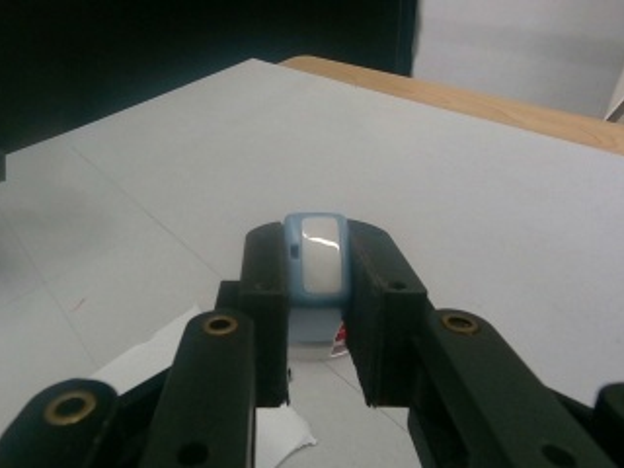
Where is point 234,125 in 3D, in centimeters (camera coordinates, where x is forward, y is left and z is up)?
(45.1, 8.3, 11.7)

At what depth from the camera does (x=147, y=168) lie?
395 millimetres

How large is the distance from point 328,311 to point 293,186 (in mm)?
269

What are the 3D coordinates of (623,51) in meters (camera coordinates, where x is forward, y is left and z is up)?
(1.397, -0.962, 0.568)

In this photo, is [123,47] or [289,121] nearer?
[289,121]

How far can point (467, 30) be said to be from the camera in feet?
5.165

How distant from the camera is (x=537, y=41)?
4.877 feet

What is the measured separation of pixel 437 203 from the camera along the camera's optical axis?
1.060ft

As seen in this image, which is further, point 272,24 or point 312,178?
point 272,24

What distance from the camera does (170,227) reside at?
0.325m

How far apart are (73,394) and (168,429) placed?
0.018 meters

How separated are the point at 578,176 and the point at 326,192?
190 mm

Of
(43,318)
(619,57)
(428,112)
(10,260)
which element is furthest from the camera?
(619,57)

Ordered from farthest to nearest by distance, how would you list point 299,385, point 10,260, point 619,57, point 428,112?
point 619,57 > point 428,112 > point 10,260 > point 299,385

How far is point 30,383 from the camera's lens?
0.223 metres

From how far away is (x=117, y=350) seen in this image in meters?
0.238

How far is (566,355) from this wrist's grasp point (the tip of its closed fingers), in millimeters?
176

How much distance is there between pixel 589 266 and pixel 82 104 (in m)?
0.990

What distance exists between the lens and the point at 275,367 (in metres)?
0.077

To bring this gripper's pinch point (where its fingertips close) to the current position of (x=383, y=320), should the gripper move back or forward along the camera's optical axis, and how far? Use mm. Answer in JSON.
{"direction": "back", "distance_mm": 37}

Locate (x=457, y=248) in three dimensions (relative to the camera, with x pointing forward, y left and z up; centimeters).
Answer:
(28.6, -9.4, -1.0)

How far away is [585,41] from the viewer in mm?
1424

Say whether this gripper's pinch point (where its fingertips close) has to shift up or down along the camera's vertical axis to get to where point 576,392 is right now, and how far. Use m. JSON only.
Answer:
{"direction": "down", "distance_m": 0.068}

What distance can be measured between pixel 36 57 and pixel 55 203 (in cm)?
66.4

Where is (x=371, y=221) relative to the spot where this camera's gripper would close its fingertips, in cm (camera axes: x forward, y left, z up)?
(20.1, -4.3, 1.6)

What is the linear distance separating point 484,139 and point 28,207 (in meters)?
0.413

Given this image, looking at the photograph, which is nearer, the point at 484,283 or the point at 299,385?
the point at 299,385
